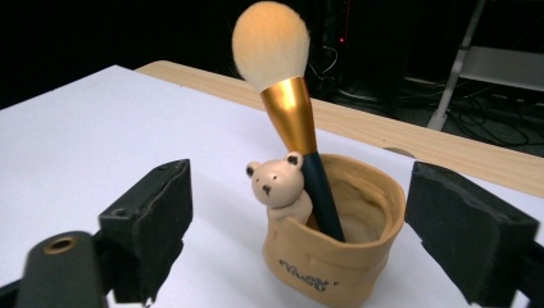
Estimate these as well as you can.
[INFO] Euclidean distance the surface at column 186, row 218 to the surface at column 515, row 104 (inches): 83.4
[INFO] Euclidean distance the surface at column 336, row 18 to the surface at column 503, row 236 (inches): 66.6
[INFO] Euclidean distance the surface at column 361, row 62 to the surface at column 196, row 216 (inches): 62.3
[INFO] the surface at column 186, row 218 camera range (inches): 3.5
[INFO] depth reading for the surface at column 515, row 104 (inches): 63.2
